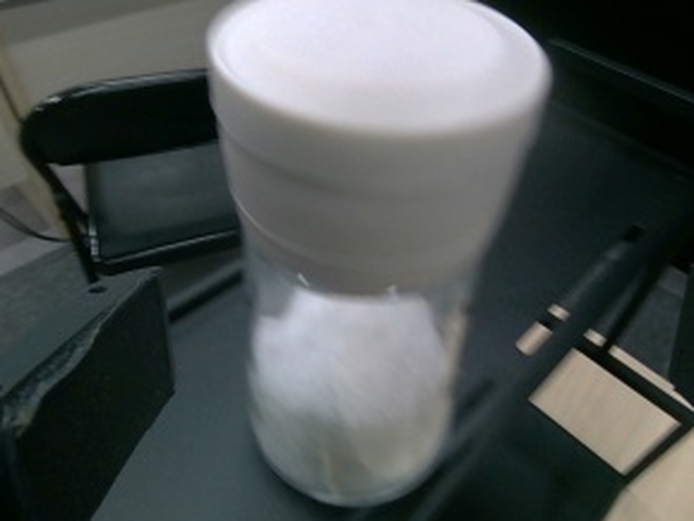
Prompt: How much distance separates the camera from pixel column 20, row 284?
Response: It's roughly 140.3 centimetres from the lens.

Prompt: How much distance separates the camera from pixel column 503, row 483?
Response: It's roughly 45.8 centimetres from the lens.

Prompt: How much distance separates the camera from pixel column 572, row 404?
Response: It's roughly 52.4 centimetres from the lens.

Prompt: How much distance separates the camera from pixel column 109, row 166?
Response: It's roughly 113.7 centimetres from the lens.

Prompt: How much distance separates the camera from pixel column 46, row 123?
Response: It's roughly 79.9 centimetres from the lens.

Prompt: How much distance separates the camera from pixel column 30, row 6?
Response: It's roughly 124.6 centimetres from the lens.

